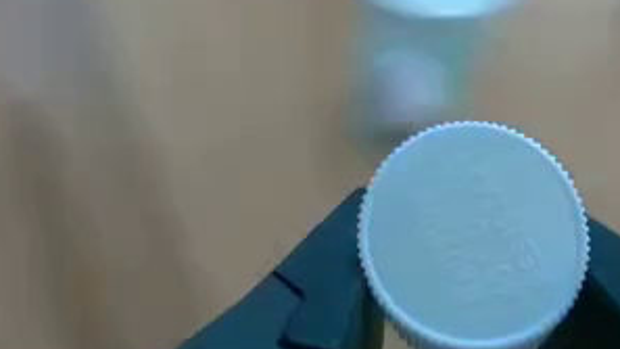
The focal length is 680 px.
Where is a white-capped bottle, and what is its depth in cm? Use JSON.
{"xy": [474, 243], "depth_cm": 7.6}
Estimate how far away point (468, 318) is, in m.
0.073
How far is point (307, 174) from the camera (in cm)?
15.9
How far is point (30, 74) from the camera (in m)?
0.208
